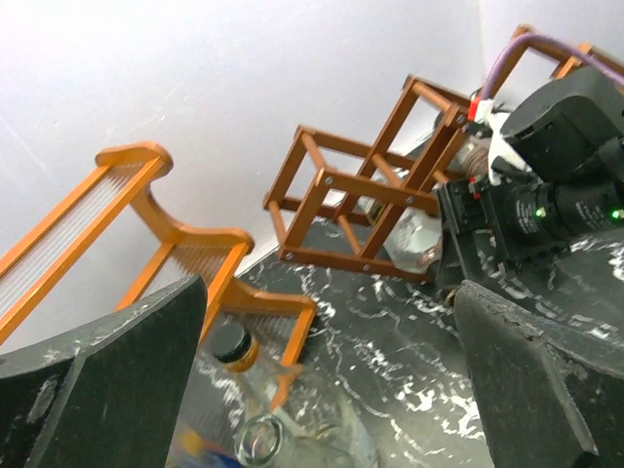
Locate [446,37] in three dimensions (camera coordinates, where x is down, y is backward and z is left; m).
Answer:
(-0.376, -0.794, -0.257)

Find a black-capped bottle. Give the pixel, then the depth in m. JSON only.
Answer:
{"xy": [230, 346], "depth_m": 0.287}

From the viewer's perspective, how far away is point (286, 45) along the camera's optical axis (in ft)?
2.146

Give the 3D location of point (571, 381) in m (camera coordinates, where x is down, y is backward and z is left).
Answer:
(0.026, -0.072, -0.046)

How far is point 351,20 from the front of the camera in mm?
689

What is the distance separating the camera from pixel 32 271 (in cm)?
38.9

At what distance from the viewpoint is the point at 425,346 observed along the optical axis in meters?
0.512

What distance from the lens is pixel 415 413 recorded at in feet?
1.505

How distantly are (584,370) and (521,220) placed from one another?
0.318 metres

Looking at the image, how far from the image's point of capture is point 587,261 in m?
0.515

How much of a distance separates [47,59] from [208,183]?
0.257m

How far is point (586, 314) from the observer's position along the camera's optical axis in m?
0.466

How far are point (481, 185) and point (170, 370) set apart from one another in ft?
1.083

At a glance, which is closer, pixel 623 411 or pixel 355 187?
pixel 623 411

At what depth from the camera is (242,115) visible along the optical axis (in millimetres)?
664

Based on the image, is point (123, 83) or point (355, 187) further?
point (123, 83)

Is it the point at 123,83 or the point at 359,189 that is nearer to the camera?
the point at 359,189

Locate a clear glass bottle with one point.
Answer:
(259, 438)

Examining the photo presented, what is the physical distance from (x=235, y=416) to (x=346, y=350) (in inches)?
6.40
